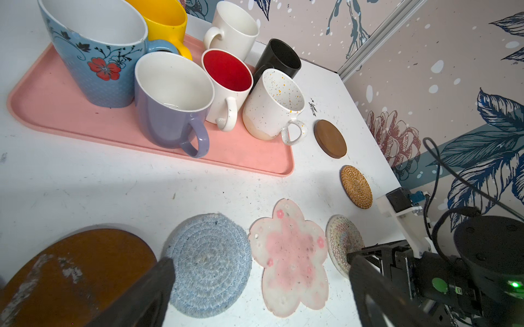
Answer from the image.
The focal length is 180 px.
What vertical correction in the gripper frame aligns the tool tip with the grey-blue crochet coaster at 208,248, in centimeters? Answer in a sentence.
The TCP, moving up or down in the tool frame to center on the grey-blue crochet coaster at 208,248, needs to go 10.8 centimeters down.
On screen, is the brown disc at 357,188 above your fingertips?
Yes.
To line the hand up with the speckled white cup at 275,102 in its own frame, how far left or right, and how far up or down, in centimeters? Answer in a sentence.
To line the gripper up with the speckled white cup at 275,102 in its own frame, it should move 2.6 centimeters right and 3.4 centimeters up.
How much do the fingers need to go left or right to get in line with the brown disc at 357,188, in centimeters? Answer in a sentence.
The left/right gap between the gripper fingers and the brown disc at 357,188 measures 24.4 centimeters right.
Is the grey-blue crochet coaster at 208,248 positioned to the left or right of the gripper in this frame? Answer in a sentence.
Relative to the end effector, the grey-blue crochet coaster at 208,248 falls on the left.
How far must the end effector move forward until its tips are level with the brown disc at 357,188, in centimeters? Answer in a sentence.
To be level with the brown disc at 357,188, the gripper must still advance 31.3 centimeters.
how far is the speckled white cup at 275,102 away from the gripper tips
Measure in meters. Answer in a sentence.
The straight-line distance between the gripper tips and the speckled white cup at 275,102 is 0.232 meters.
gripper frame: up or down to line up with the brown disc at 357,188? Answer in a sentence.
For pointing at the brown disc at 357,188, the required vertical shift in the gripper's frame is down.
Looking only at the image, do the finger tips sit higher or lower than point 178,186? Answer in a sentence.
The finger tips are lower in the image.
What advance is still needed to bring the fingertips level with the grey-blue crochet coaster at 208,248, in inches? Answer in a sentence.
In the gripper's forward direction, the gap from the tips to the grey-blue crochet coaster at 208,248 measures 3.9 inches.
